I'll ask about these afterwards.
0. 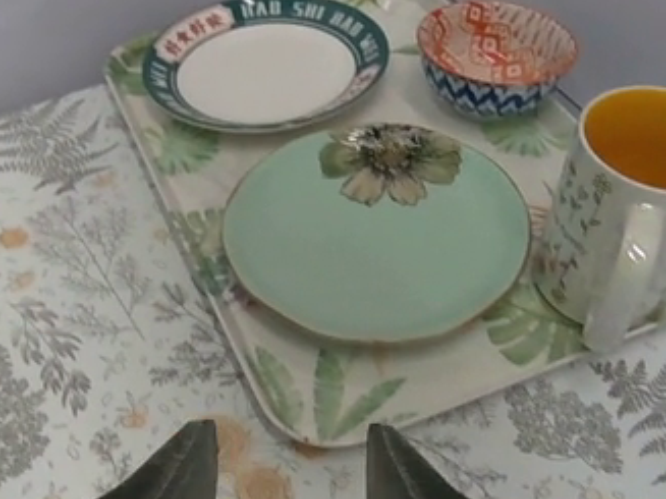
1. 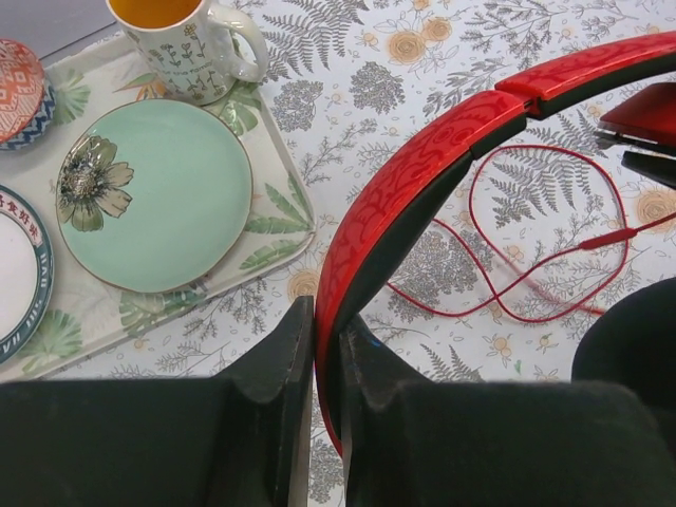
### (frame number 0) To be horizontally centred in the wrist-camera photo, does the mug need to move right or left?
Left.

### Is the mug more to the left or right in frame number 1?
Left.

